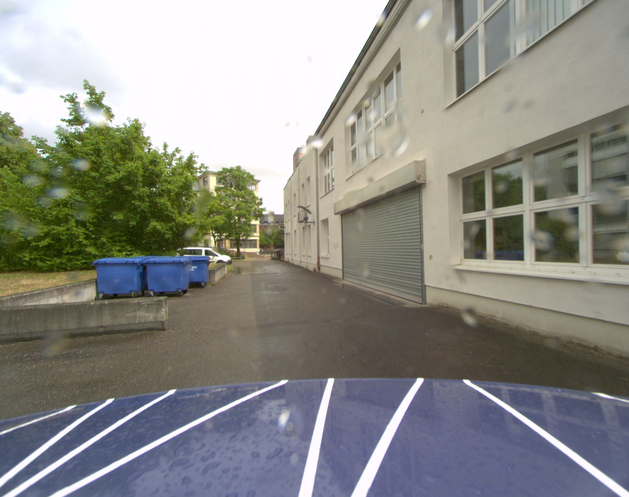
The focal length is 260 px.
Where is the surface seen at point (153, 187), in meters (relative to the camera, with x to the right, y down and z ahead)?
(-7.55, -2.89, 13.06)

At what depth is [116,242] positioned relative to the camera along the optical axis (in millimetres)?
12355

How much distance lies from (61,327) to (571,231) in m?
11.8

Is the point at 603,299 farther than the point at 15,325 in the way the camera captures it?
No

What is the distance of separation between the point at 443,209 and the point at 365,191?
11.9ft

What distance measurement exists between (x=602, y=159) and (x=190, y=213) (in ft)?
53.4

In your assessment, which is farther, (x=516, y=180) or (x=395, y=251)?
(x=395, y=251)

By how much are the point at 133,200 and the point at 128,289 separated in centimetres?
531

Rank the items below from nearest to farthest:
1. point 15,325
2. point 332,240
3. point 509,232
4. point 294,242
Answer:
point 15,325, point 509,232, point 332,240, point 294,242

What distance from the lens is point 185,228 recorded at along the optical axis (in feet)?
47.4

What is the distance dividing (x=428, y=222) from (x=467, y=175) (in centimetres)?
147

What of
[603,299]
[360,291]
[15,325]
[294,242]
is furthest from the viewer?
[294,242]

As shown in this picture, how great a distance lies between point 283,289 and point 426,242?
22.0 ft

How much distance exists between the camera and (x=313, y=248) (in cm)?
1836

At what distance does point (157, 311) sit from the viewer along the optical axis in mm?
4786

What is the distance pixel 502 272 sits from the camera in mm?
4826

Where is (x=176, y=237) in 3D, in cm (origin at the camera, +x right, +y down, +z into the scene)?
(-796, -65, 1606)

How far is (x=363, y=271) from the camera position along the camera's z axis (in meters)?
10.4

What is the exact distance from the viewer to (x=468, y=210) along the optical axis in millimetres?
6700

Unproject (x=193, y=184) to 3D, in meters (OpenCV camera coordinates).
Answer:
(-6.05, -3.22, 13.85)

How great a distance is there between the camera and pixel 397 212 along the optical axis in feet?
25.9

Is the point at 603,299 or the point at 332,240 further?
the point at 332,240

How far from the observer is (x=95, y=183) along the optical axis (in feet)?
45.5
